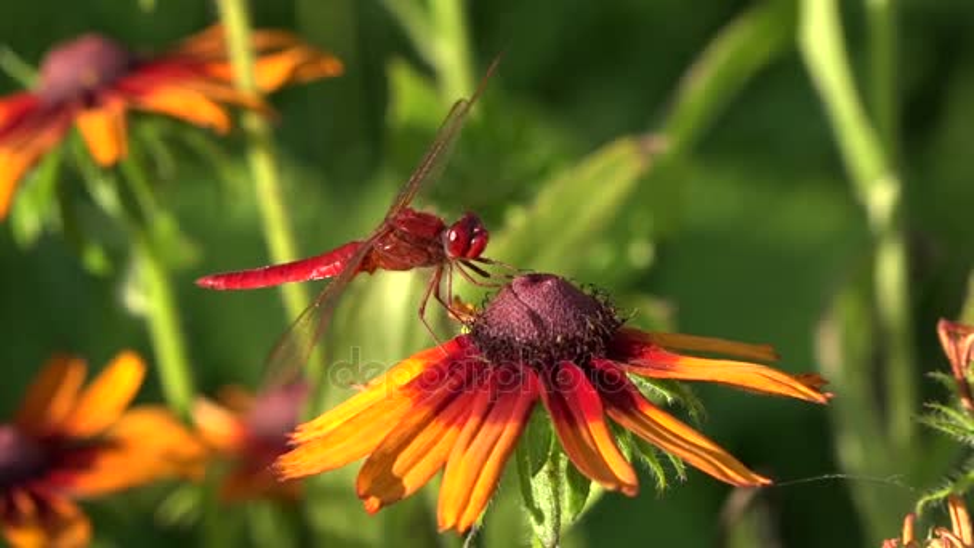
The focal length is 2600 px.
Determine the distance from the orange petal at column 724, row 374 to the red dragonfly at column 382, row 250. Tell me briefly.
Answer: Best guess: 68 mm.
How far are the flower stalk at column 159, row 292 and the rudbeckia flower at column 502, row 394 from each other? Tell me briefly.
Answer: About 152 mm apart.
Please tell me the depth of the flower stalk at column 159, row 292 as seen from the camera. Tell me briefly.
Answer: The camera is 479 mm from the flower stalk at column 159, row 292.
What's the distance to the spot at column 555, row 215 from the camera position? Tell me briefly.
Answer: About 458 mm.
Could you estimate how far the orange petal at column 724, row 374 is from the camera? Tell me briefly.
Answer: Roughly 335 mm from the viewpoint.
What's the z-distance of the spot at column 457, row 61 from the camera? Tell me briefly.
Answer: Looks like 506 mm.
